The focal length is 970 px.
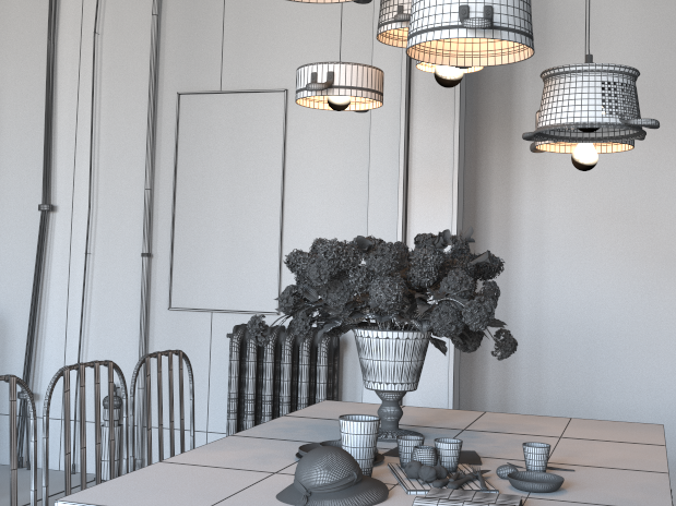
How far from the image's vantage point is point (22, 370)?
20.4 feet

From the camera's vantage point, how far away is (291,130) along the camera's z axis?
5701mm

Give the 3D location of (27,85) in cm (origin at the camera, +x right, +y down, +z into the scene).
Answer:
(-202, -109, 627)

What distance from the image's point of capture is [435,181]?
479 cm

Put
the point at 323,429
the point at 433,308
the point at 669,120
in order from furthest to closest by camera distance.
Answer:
1. the point at 669,120
2. the point at 323,429
3. the point at 433,308

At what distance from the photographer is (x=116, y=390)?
19.5ft

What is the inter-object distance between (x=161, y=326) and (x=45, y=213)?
1072mm

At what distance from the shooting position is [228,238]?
5.79 metres

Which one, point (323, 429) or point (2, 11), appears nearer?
point (323, 429)

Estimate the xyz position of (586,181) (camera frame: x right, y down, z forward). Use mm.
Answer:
(1294, -372, 5010)

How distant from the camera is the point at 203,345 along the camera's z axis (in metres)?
5.83

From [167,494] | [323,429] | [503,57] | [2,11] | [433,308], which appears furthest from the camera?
[2,11]

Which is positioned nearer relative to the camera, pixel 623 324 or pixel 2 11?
pixel 623 324

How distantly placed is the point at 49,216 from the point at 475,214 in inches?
109

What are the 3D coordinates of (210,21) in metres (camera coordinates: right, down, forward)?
(-0.78, -1.42, 5.88)

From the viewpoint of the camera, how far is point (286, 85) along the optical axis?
572 centimetres

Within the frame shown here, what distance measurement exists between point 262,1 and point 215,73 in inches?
20.5

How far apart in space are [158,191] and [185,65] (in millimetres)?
791

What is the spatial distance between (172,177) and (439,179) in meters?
1.91

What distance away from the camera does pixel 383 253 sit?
2.70 m

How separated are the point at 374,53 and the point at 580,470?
10.9ft

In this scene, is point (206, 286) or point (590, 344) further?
point (206, 286)

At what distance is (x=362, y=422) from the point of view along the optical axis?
91.6 inches
